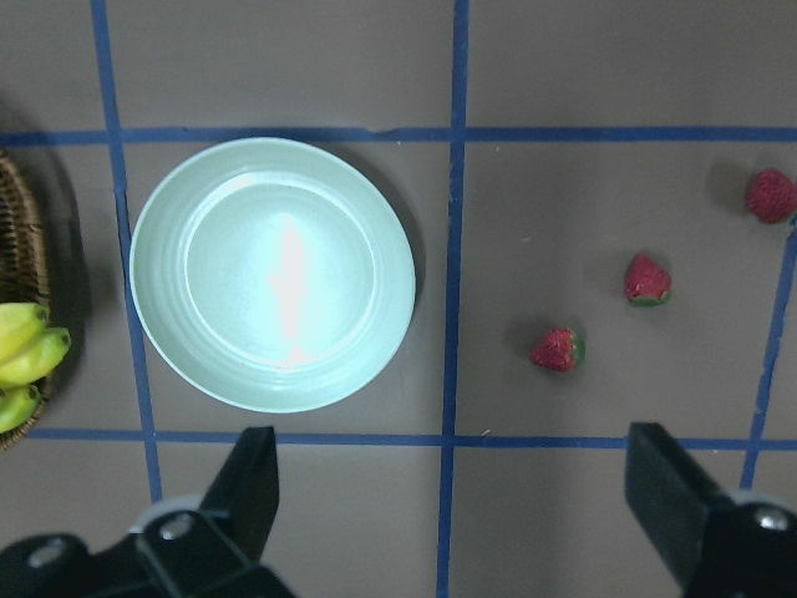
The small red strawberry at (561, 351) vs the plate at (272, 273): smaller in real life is the small red strawberry.
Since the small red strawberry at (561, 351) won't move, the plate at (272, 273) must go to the right in the image to meet it.
